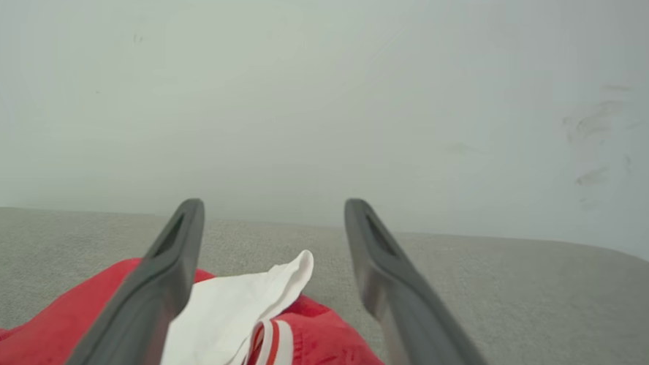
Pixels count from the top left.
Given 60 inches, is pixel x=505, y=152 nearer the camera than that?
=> Yes.
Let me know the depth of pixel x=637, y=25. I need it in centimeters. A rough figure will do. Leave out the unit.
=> 55
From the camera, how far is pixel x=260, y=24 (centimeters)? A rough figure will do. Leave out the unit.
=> 56
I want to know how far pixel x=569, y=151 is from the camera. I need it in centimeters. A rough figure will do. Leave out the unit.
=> 61
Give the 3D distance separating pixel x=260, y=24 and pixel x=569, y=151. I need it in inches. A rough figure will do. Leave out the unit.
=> 21
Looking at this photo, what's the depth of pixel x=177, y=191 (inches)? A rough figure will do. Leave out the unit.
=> 27
